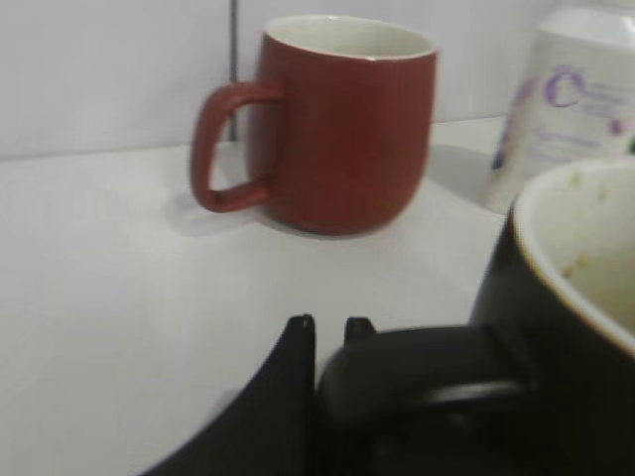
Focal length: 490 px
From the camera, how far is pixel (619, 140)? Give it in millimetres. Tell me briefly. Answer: From the lens, pixel (619, 140) is about 227 mm away.
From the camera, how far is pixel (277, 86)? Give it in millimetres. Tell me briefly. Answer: From the lens, pixel (277, 86) is about 201 mm away.
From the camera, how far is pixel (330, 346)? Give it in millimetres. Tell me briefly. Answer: From the lens, pixel (330, 346) is about 173 mm away.
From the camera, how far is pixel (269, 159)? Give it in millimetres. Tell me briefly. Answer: From the lens, pixel (269, 159) is about 220 mm away.
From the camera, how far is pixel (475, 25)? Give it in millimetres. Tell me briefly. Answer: From the lens, pixel (475, 25) is about 343 mm away.
